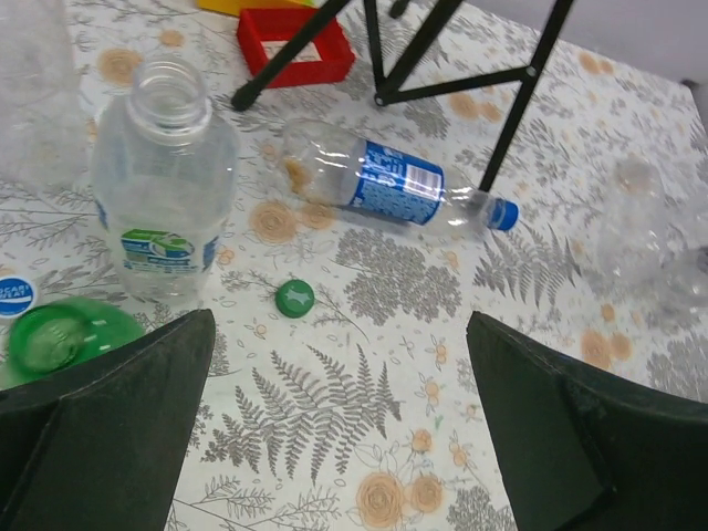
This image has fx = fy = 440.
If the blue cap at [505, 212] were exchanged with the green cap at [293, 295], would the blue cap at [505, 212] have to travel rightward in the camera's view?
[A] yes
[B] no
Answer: B
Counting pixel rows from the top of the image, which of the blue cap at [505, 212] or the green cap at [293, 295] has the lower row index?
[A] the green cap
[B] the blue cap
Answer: B
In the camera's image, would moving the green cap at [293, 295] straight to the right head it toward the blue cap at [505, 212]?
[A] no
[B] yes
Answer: B
